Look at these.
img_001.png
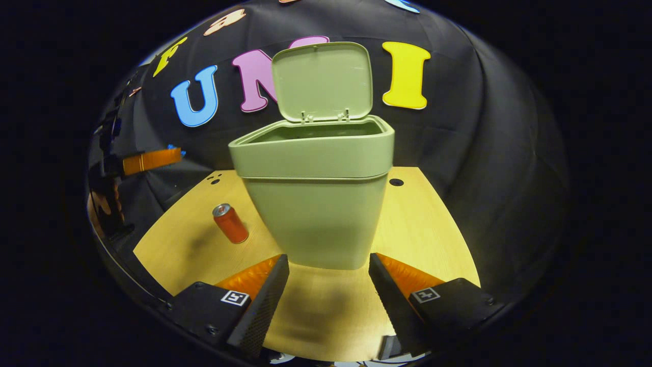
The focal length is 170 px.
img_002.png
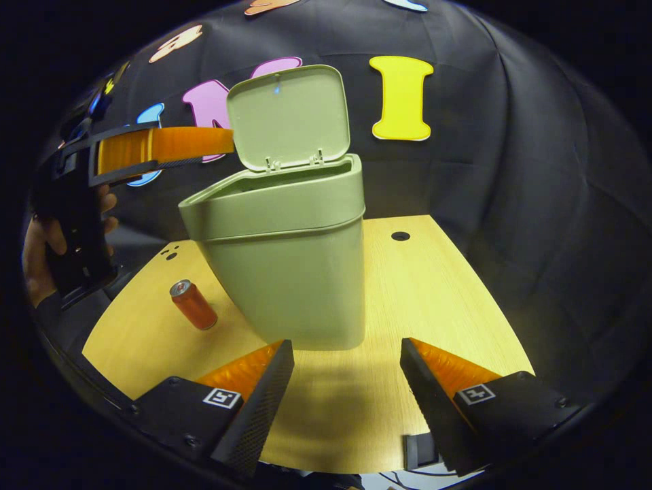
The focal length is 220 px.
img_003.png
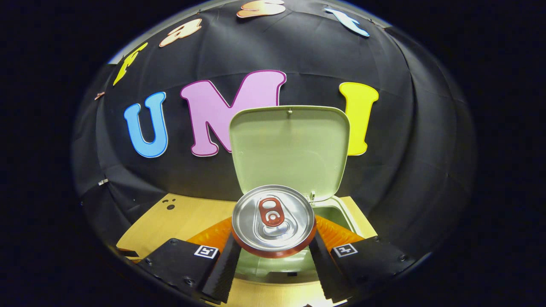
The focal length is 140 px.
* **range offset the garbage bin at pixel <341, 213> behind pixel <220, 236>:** 12.1cm
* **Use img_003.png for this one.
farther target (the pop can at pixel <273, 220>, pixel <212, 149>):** pixel <212, 149>
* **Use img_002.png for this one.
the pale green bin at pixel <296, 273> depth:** 22.8cm
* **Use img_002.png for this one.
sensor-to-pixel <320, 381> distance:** 27.2cm
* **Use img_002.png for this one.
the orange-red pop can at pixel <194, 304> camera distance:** 36.1cm
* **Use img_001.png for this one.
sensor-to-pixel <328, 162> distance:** 15.9cm
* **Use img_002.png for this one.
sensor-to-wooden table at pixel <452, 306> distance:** 35.7cm
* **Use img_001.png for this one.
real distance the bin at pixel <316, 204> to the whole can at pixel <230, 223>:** 27.8cm
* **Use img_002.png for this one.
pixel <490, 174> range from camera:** 49.7cm
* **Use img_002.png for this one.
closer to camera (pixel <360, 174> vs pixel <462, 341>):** pixel <360, 174>
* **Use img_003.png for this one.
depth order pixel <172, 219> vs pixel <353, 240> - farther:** pixel <172, 219>
